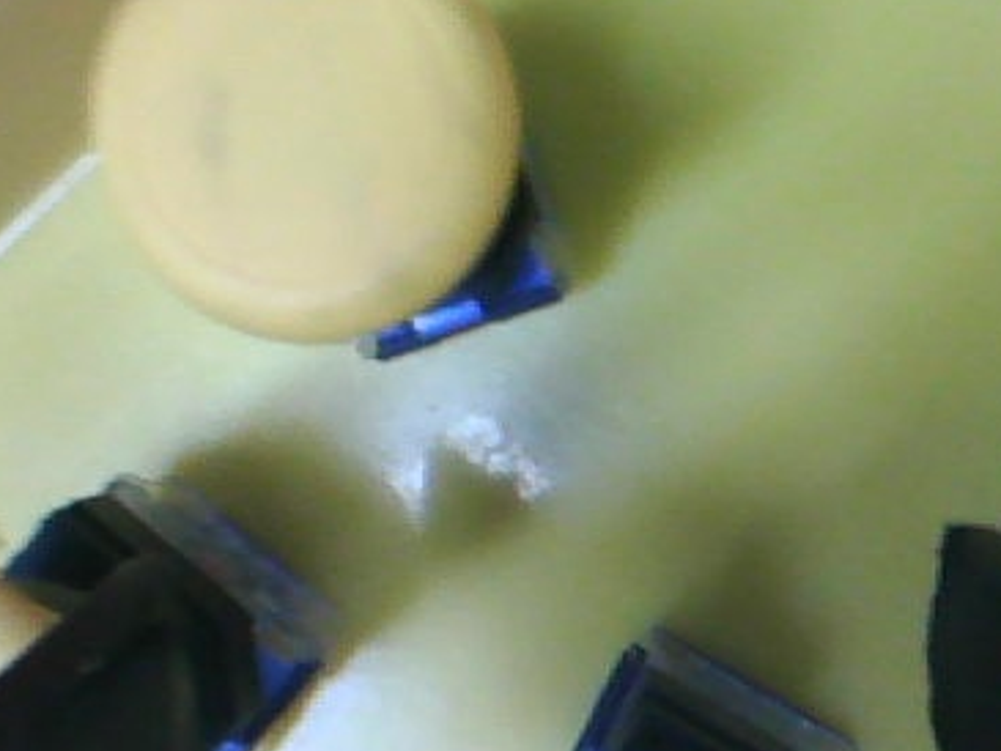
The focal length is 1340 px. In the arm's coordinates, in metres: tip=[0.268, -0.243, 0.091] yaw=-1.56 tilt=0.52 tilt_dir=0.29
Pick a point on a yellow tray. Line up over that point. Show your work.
Yellow tray: pixel (969, 9)
Going straight down, the gripper lands at: (652, 579)
Offset right in the picture: about 0.049 m
Offset up in the picture: about 0.078 m
Picture right, in the arm's axes = (cos(yaw), sin(yaw)) = (cos(-1.56), sin(-1.56)) = (0.011, -1.000)
Picture up, in the arm's axes = (-sin(yaw), cos(yaw)) = (1.000, 0.011)
Move = offset right * picture right + offset up * picture up = 0.049 * (0.011, -1.000) + 0.078 * (1.000, 0.011) = (0.079, -0.048) m
Goal = tip + move = (0.268, -0.243) + (0.079, -0.048) = (0.347, -0.291) m
Length of the move = sqrt(0.079^2 + (-0.048)^2) = 0.092 m
Lined up already (within 0.02 m)? 0.092 >= 0.02, so no
